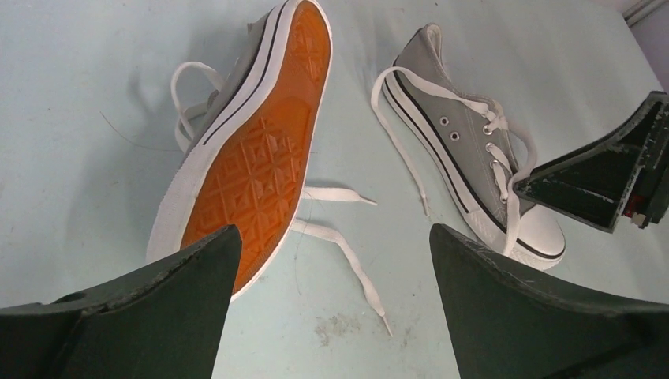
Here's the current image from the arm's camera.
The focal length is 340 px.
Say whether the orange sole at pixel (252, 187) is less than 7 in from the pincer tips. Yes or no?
yes
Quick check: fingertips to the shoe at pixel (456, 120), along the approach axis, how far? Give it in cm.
17.0 cm more.
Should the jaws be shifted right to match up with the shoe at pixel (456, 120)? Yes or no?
yes
